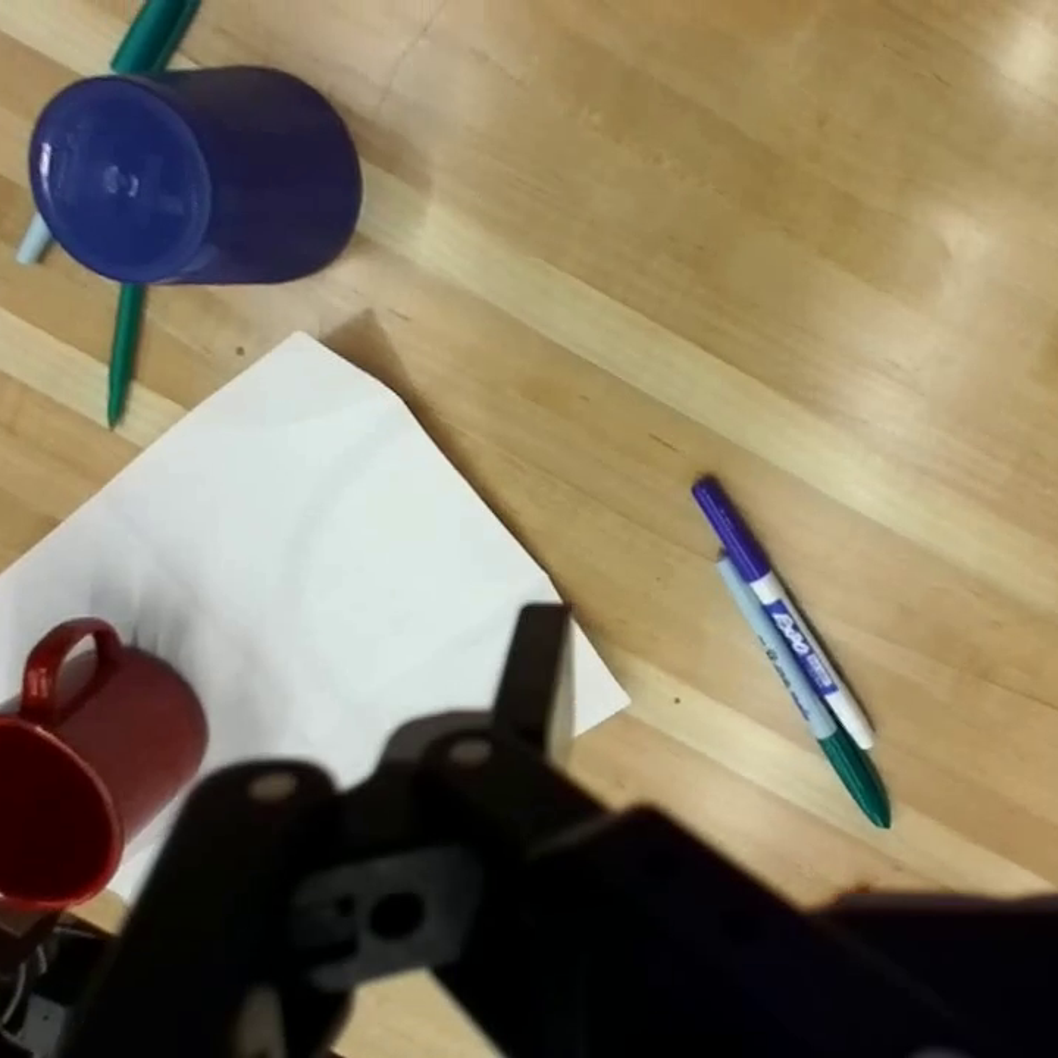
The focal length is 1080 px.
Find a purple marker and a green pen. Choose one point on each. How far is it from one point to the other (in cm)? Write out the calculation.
Purple marker: at (739, 545), depth ≈ 43.6 cm
Green pen: at (844, 754), depth ≈ 46.0 cm
Gap in the image plane ≈ 10.1 cm
Depth gap = 46.0 - 43.6 = 2.4 cm
Straight-line distance = √(gap in the image plane² + depth gap²) = √(10.1² + 2.4²) = 10.4 cm
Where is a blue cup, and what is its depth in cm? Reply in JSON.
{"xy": [197, 188], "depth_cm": 32.9}
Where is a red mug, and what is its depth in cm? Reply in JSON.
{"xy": [47, 776], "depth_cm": 48.5}
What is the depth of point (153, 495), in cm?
47.4
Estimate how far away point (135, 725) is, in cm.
46.2
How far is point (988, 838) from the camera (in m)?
0.47
